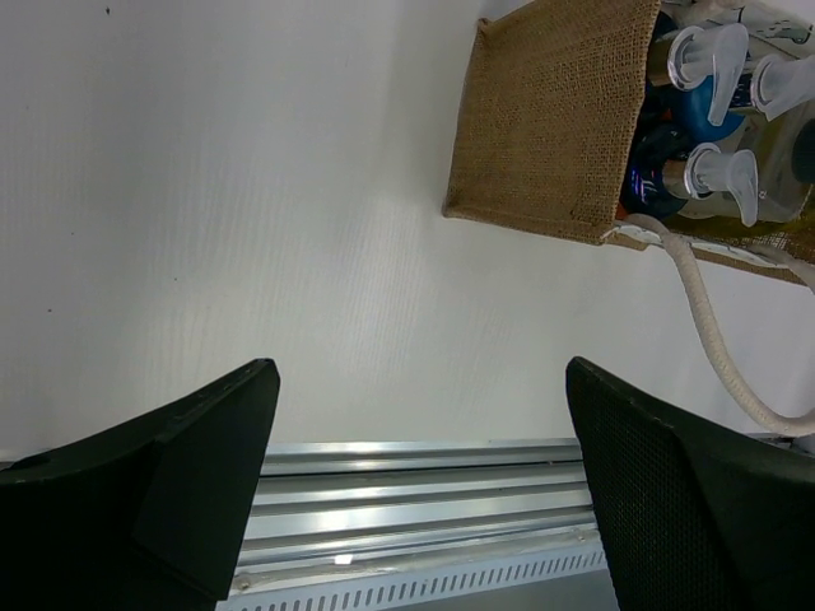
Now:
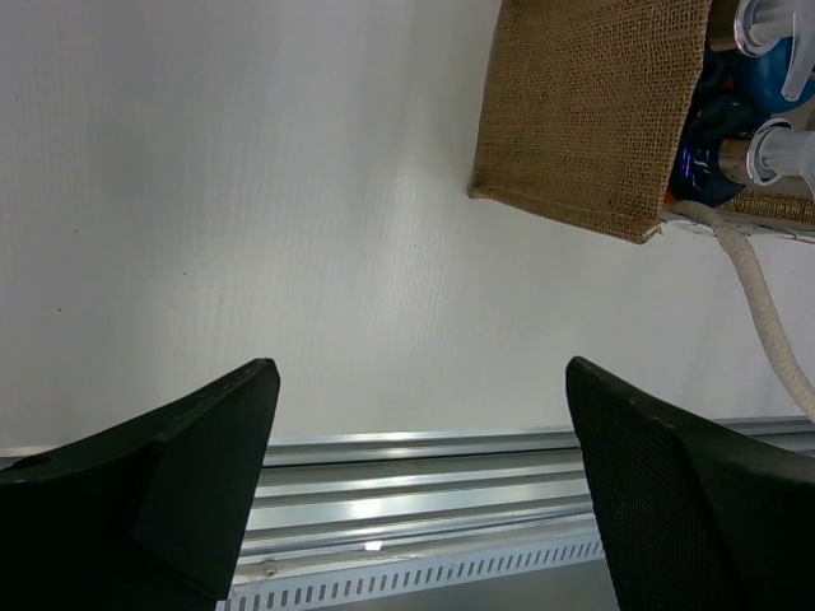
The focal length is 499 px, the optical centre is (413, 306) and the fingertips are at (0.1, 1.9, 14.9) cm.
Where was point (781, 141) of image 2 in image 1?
[711, 161]
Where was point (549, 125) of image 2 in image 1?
[516, 149]
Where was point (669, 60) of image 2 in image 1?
[617, 91]
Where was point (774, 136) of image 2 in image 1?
[706, 157]
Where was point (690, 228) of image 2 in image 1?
[640, 235]
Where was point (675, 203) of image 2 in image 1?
[627, 215]
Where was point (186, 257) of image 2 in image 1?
[177, 266]
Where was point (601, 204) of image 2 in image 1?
[564, 214]
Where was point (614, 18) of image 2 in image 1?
[571, 57]
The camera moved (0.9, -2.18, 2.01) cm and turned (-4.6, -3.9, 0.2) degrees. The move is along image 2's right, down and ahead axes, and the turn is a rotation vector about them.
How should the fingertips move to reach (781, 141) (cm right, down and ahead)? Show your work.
Match in image 1: (711, 161)
Lens distortion: small
With the camera's turn undone = (711, 161) rotated by (4.6, 3.9, -0.2) degrees = (768, 107)
Disparity in y = 107 − 141 = -34 px
Pixels from centre = 107 − 306 = -199 px
Depth = (focal length × move down − pixels from centre × move ahead) ÷ disparity = (499 × (-2.18) − (-199) × 2.01) ÷ (-34) = (-1087.82 − (-399.99)) ÷ (-34) = -687.83 ÷ (-34) = 20.2 cm
Right of the camera ≈ 15.1 cm
Down from the camera ≈ -6.8 cm
Offset = (right, down, depth) − fingertips = (15.1, -6.8, 20.2) − (0.1, 1.9, 14.9) = (15.0, -8.7, 5.3) cm
Would the fingertips close on that exact spot? no
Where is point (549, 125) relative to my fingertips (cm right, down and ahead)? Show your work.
Match in image 1: (516, 149)
Lens distortion: small
With the camera's turn undone = (516, 149) rotated by (4.6, 3.9, -0.2) degrees = (555, 100)
Disparity in y = 100 − 125 = -25 px
Pixels from centre = 100 − 306 = -206 px
Depth = (focal length × move down − pixels from centre × move ahead) ÷ disparity = (499 × (-2.18) − (-206) × 2.01) ÷ (-25) = (-1087.82 − (-414.06)) ÷ (-25) = -673.76 ÷ (-25) = 27.0 cm
Right of the camera = (x − centre x) × depth ÷ focal length = (549 − 413) × 27.0 ÷ 499 = 7.4 cm
Down from the camera = (y − centre y) × depth ÷ focal length = (125 − 306) × 27.0 ÷ 499 = -9.8 cm
Offset = (right, down, depth) − fingertips = (7.4, -9.8, 27.0) − (0.1, 1.9, 14.9) = (7.3, -11.7, 12.1) cm
Would the fingertips close on that exact spot? no
